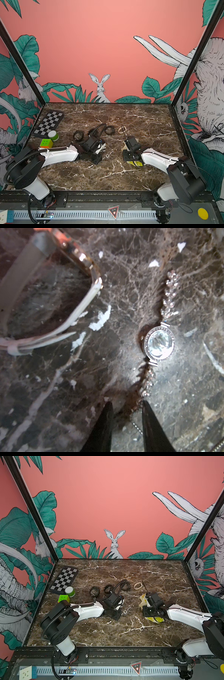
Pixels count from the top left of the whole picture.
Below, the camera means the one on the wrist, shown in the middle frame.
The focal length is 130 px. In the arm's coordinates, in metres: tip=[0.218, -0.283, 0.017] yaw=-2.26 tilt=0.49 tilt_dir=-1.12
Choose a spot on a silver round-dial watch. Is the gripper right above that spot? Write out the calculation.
Silver round-dial watch: at (159, 344)
Where the gripper would land: (125, 403)
Offset right in the picture ≈ 0.028 m
Offset up in the picture ≈ 0.044 m
Picture right, in the arm's axes = (cos(yaw), sin(yaw)) = (cos(-2.26), sin(-2.26)) = (-0.636, -0.772)
Picture up, in the arm's axes = (-sin(yaw), cos(yaw)) = (0.772, -0.636)
Move = offset right × picture right + offset up × picture up = 0.028 × (-0.636, -0.772) + 0.044 × (0.772, -0.636) = (0.016, -0.050) m
Goal = tip + move = (0.218, -0.283) + (0.016, -0.050) = (0.234, -0.333) m
Distance to move = √(0.016² + (-0.050)²) = 0.052 m
Lined up (within 0.02 m)? 0.052 ≥ 0.02, so no
